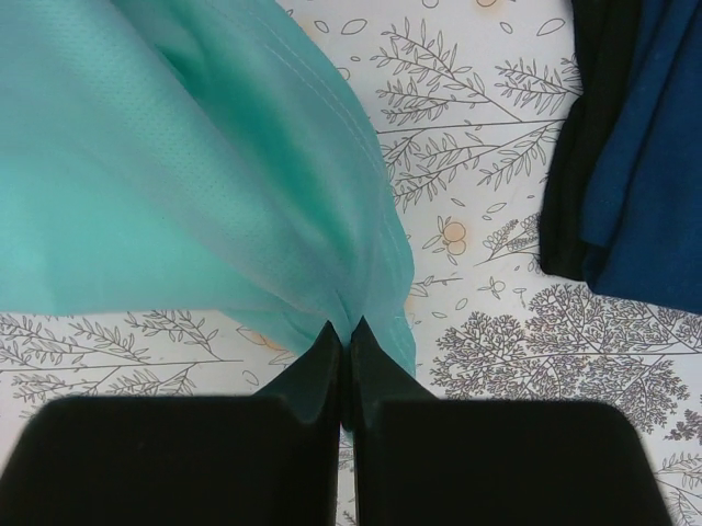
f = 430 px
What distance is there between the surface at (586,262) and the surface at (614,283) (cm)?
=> Close to 1.7 cm.
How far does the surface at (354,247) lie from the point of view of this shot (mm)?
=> It's roughly 161 mm from the lens.
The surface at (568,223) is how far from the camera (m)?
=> The camera is 0.187 m from the surface at (568,223).
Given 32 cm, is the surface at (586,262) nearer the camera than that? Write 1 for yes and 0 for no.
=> 1
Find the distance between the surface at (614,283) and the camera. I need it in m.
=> Estimated at 0.177 m.
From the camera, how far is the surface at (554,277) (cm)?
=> The camera is 21.0 cm from the surface at (554,277).
